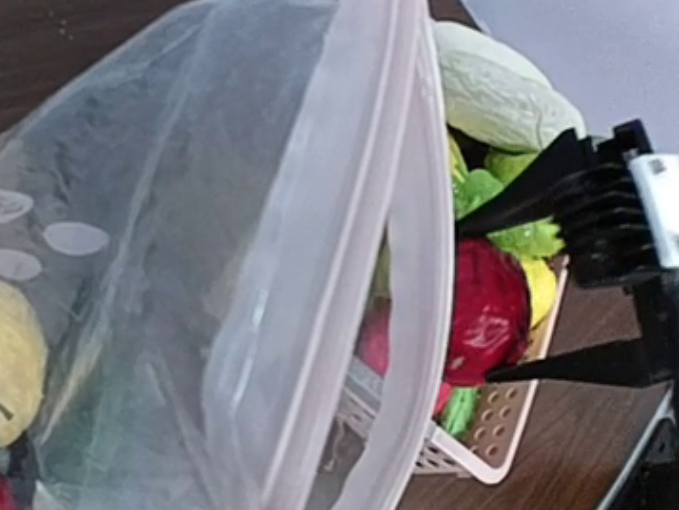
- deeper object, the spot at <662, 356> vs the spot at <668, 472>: the spot at <668, 472>
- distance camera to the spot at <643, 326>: 0.239 m
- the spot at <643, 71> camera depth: 0.627 m
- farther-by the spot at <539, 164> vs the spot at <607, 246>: 0.042 m
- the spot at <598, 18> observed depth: 0.637 m
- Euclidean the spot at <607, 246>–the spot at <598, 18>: 0.527 m
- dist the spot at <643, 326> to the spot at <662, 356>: 0.015 m
